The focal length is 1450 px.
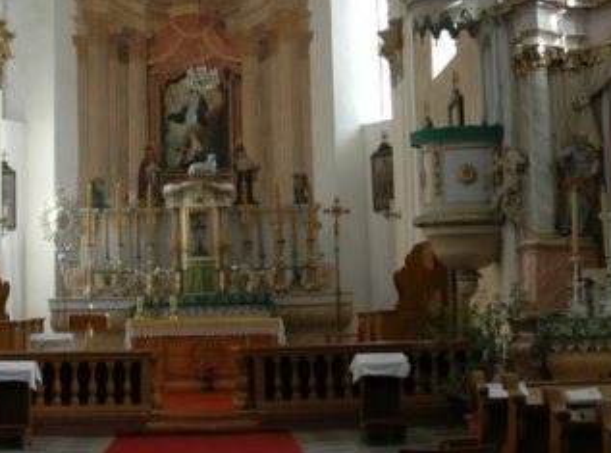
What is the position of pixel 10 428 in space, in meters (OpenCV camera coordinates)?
(-2.71, 1.86, 13.26)

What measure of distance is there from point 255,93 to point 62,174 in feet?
12.4

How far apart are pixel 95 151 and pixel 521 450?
19.4 metres

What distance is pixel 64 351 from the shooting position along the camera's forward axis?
47.8ft

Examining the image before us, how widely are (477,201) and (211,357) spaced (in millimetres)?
5102

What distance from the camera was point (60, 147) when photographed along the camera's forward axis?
25.7 meters

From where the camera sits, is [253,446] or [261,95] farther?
[261,95]

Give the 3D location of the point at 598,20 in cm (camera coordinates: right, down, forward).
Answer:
(300, -212, 1504)

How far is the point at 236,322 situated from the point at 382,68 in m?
8.92

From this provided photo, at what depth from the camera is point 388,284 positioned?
24.9 metres

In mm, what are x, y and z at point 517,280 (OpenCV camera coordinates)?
(2169, 546, 15171)

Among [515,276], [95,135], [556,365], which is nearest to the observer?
[556,365]

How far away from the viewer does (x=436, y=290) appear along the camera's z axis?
66.7ft

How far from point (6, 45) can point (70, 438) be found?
11.8 meters

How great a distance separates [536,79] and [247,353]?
408 centimetres

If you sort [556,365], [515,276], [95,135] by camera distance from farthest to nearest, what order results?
[95,135] → [515,276] → [556,365]

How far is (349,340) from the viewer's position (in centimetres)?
2340

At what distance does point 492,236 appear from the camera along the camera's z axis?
15.7 meters

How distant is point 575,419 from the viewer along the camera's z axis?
5.75m

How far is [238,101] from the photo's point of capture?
1031 inches

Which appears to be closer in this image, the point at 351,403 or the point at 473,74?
the point at 351,403

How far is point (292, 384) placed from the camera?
1495 centimetres
